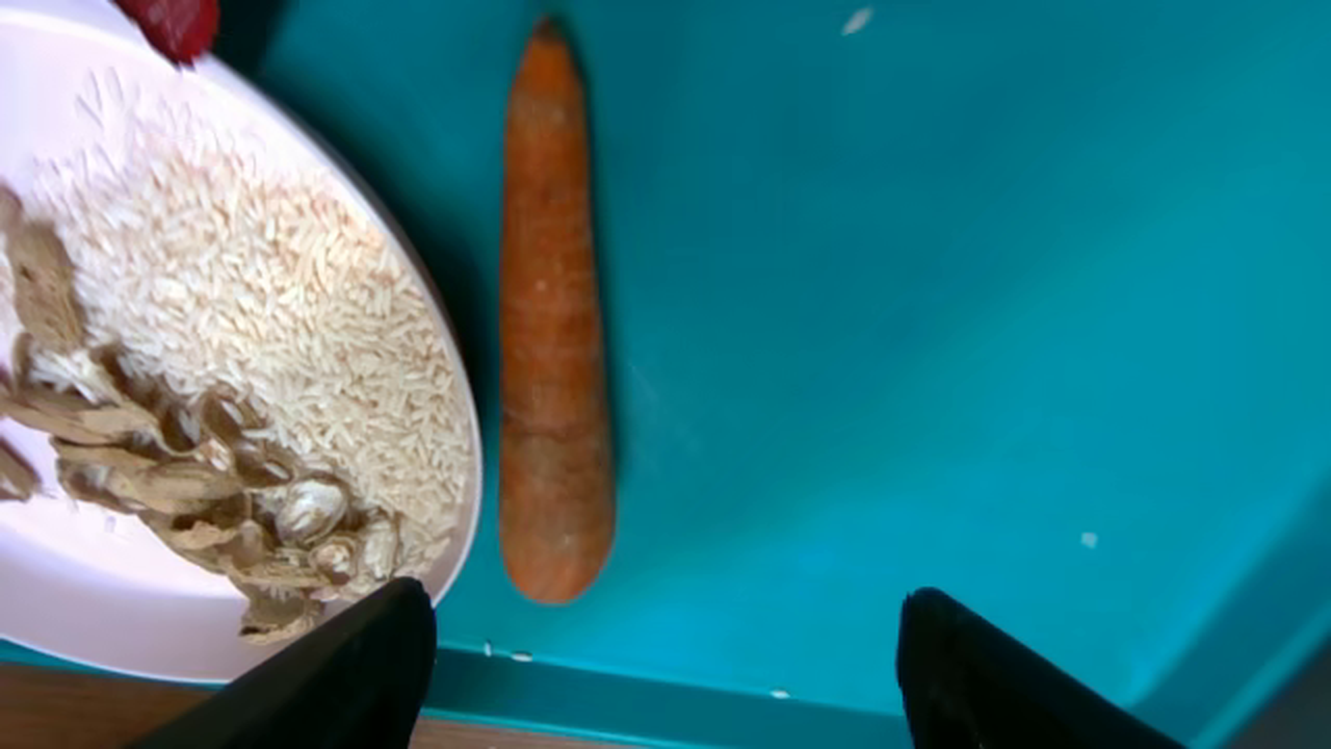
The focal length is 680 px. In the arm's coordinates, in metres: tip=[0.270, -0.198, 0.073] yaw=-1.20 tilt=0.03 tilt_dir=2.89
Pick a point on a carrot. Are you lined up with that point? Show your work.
Carrot: pixel (556, 475)
Spot straight below the gripper: (671, 369)
Error right in the picture ≈ -0.025 m
Error up in the picture ≈ -0.016 m
Picture right, in the arm's axes = (cos(yaw), sin(yaw)) = (cos(-1.20), sin(-1.20)) = (0.362, -0.932)
Picture up, in the arm's axes = (-sin(yaw), cos(yaw)) = (0.932, 0.362)
Move = error right × picture right + error up × picture up = -0.025 × (0.362, -0.932) + (-0.016) × (0.932, 0.362) = (-0.024, 0.018) m
Target = tip + move = (0.270, -0.198) + (-0.024, 0.018) = (0.246, -0.180) m
Length of the move = √((-0.024)² + 0.018²) = 0.030 m
Lined up (within 0.02 m)? 0.030 ≥ 0.02, so no
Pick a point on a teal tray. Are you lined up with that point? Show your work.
Teal tray: pixel (963, 231)
Spot straight below the gripper: (671, 369)
Error right in the picture ≈ 0.063 m
Error up in the picture ≈ 0.035 m
Picture right, in the arm's axes = (cos(yaw), sin(yaw)) = (cos(-1.20), sin(-1.20)) = (0.362, -0.932)
Picture up, in the arm's axes = (-sin(yaw), cos(yaw)) = (0.932, 0.362)
Move = error right × picture right + error up × picture up = 0.063 × (0.362, -0.932) + 0.035 × (0.932, 0.362) = (0.055, -0.046) m
Target = tip + move = (0.270, -0.198) + (0.055, -0.046) = (0.325, -0.244) m
Length of the move = √(0.055² + (-0.046)²) = 0.072 m
Lined up (within 0.02 m)? 0.072 ≥ 0.02, so no
